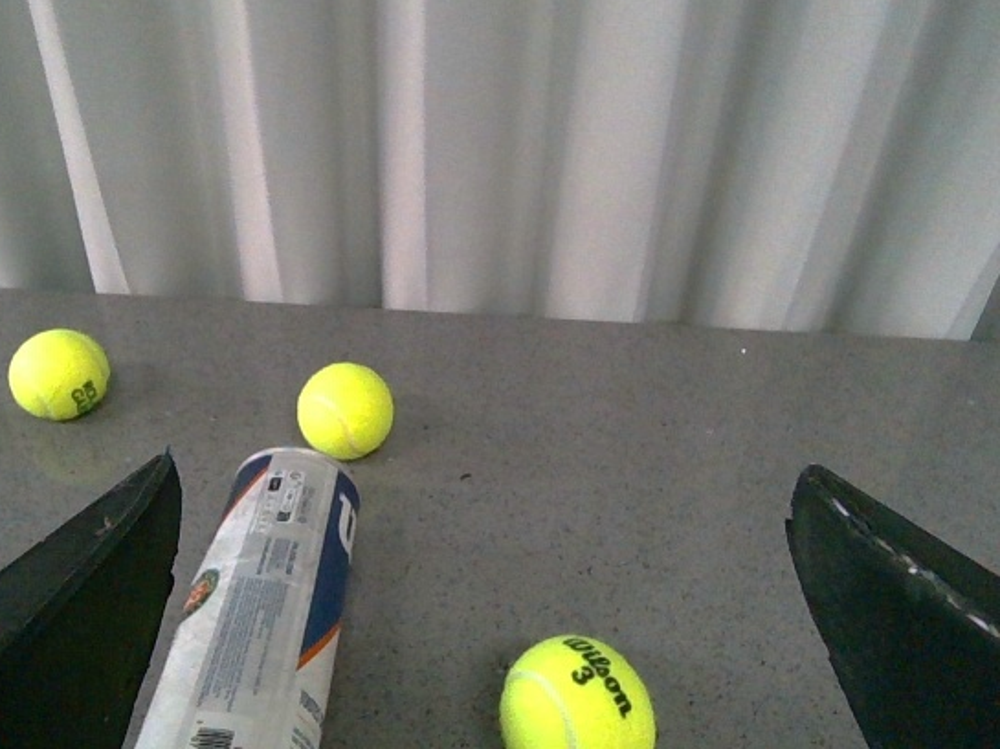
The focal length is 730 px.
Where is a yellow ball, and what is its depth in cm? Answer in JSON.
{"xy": [573, 694], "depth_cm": 30.5}
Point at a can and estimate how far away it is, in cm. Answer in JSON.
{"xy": [252, 656], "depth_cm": 31.0}
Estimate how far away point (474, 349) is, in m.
0.658
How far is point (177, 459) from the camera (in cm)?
52.4
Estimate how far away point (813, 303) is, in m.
0.707
